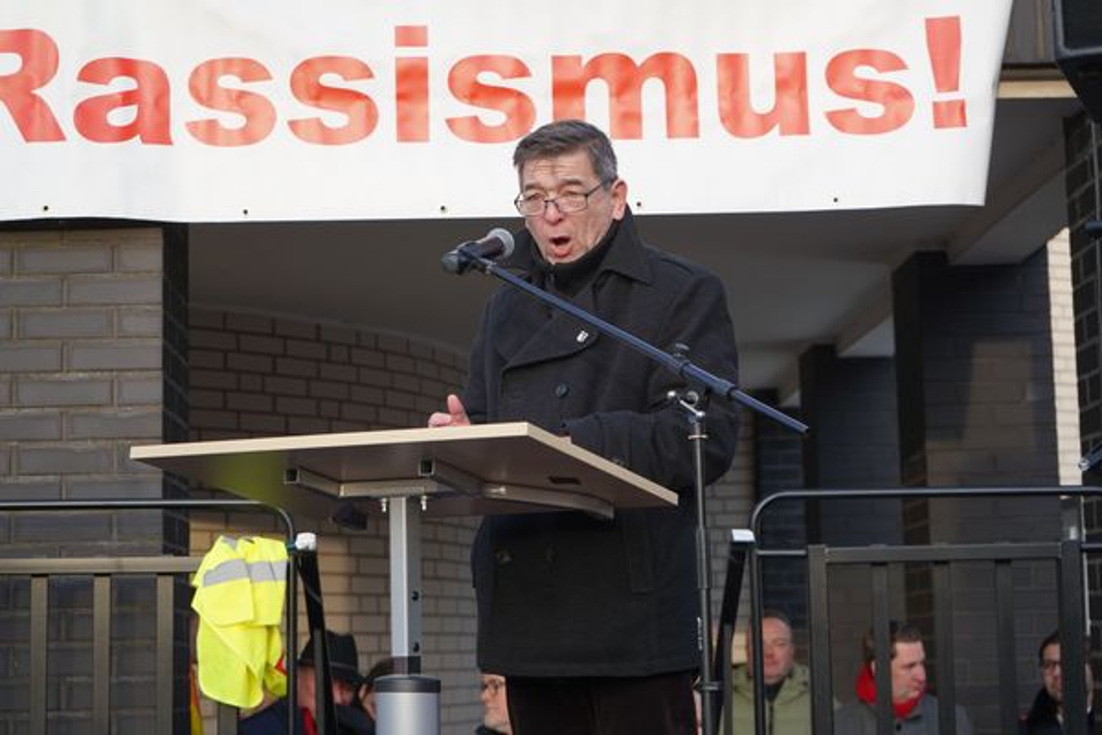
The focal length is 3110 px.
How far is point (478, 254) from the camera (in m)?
5.767
